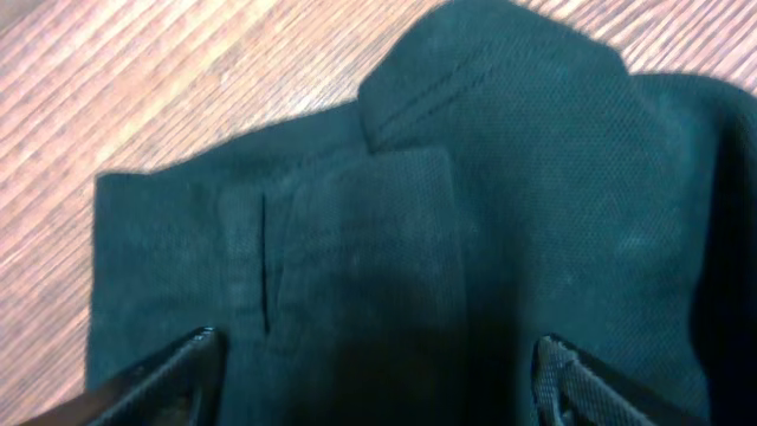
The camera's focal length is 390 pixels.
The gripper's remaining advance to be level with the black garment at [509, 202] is 2.0 cm.
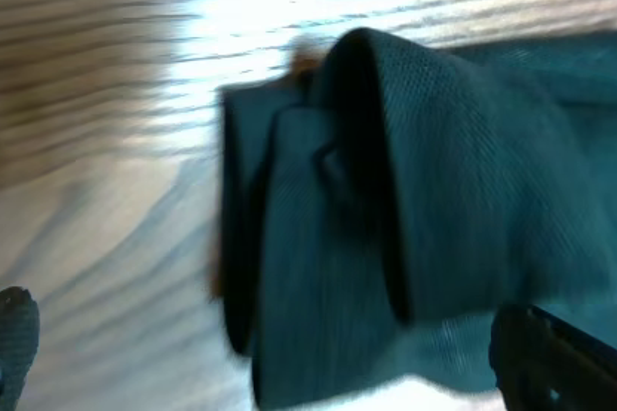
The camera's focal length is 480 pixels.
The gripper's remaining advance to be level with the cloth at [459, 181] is 3.8 cm.
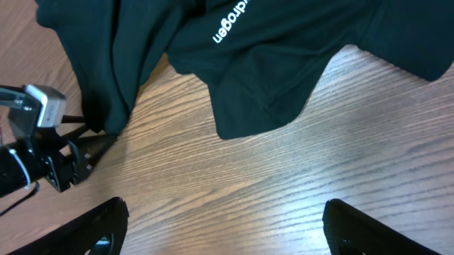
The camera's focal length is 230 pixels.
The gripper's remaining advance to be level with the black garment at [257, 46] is 17.2 cm.
